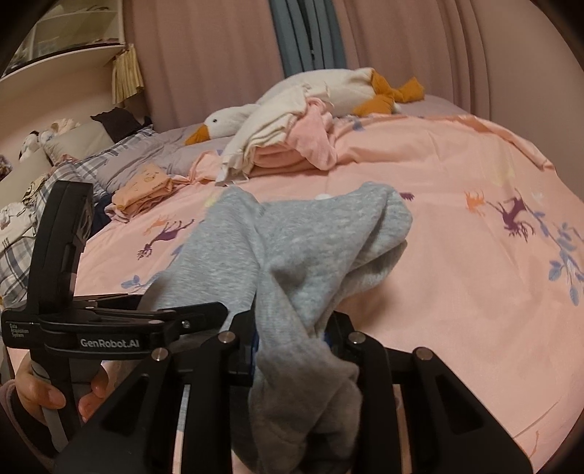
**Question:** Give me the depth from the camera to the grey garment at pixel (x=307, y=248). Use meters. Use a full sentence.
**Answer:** The grey garment at pixel (x=307, y=248) lies at roughly 0.102 m from the camera.

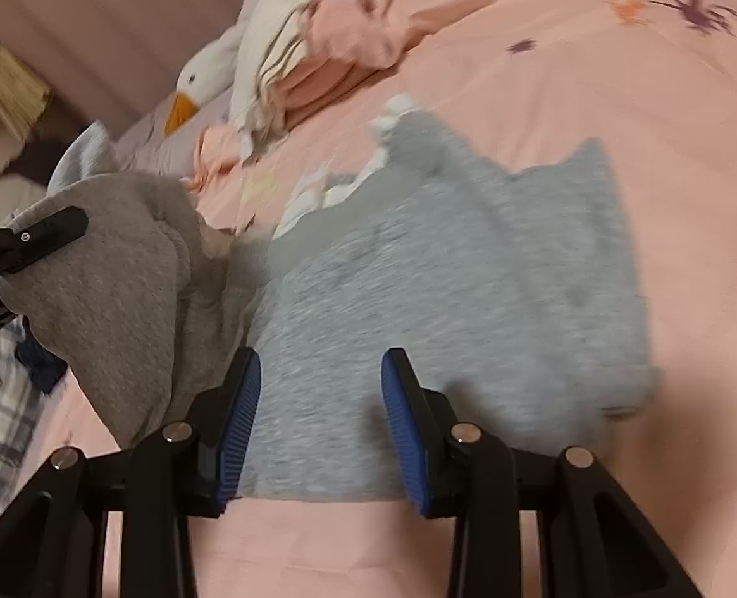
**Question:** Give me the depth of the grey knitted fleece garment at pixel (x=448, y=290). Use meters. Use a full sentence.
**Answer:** The grey knitted fleece garment at pixel (x=448, y=290) lies at roughly 0.199 m from the camera.

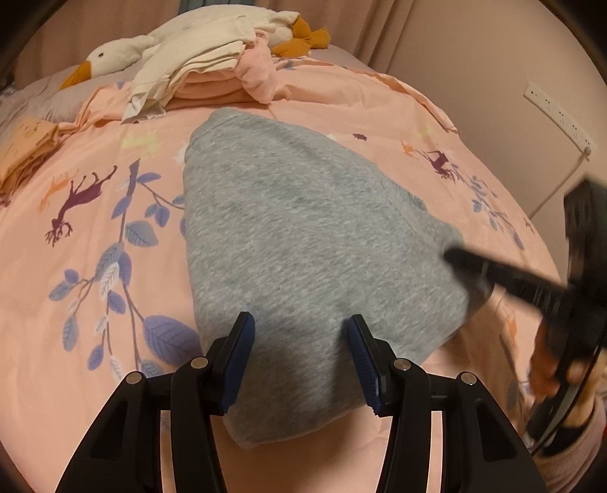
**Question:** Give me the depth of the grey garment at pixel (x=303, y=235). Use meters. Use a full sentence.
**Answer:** The grey garment at pixel (x=303, y=235) lies at roughly 0.139 m from the camera.

